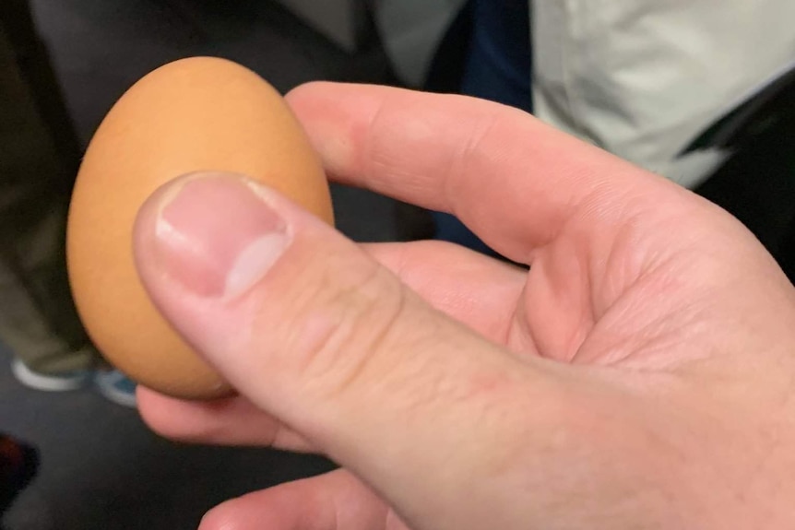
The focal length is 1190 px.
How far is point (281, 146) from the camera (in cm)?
19.9
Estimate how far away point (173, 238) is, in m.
0.166
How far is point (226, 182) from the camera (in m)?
0.170
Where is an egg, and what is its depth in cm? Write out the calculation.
Location: (150, 159)
Edge pixels: (109, 361), (233, 63)
Apparent size = √((233 - 109)² + (361 - 63)²) = 323 px
Physical size ≈ 5.4 cm
Depth = focal length × physical size / apparent size = 1190 × 5.4 / 323 = 19.9 cm
